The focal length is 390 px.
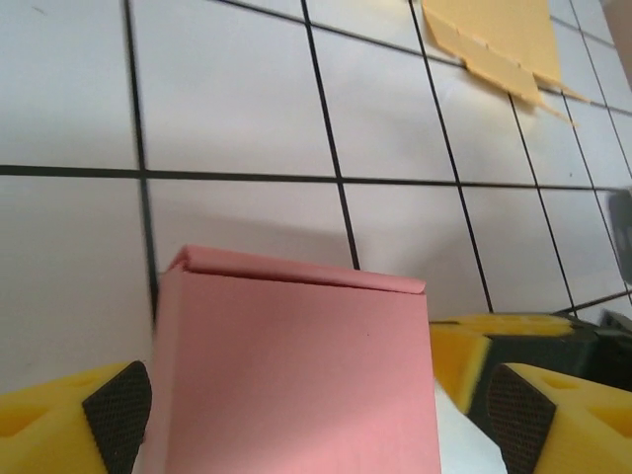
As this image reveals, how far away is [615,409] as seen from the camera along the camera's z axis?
6.9 cm

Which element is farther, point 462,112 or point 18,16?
point 462,112

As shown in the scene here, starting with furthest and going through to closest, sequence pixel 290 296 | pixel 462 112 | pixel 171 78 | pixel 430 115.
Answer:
pixel 462 112
pixel 430 115
pixel 171 78
pixel 290 296

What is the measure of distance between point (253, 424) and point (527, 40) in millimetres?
414

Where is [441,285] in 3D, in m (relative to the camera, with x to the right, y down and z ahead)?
(0.076, 0.028, 0.233)

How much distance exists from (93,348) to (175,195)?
67 mm

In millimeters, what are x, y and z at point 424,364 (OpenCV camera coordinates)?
(44, 51, 157)

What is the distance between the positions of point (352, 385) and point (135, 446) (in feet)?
0.24

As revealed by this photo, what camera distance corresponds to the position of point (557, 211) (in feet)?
1.06

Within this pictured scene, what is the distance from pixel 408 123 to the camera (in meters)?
0.26

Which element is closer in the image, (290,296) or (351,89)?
(290,296)

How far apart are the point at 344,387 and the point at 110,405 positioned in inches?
3.11

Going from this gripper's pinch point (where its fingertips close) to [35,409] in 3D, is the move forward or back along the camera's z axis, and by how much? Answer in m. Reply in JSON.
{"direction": "back", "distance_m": 0.023}

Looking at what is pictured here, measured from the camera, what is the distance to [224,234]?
17.2 cm

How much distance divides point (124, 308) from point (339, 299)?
0.08 metres

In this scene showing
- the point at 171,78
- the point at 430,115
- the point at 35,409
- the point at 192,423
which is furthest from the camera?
the point at 430,115

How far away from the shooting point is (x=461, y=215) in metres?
0.26

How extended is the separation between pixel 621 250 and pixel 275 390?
1.288 feet

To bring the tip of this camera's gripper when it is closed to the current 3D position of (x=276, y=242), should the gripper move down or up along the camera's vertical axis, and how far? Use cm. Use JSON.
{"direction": "up", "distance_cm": 3.3}

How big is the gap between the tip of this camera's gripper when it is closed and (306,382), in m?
0.04

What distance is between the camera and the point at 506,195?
291mm

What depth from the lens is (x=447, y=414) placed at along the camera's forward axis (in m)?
0.21

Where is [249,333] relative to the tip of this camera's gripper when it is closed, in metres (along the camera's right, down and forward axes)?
(-0.022, -0.005, 0.028)

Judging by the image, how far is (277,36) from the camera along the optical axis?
8.56 inches

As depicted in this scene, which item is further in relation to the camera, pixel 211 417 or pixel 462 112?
pixel 462 112

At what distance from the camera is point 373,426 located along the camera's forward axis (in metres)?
0.14

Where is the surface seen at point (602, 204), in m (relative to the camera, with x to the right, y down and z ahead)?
(0.277, -0.033, 0.371)
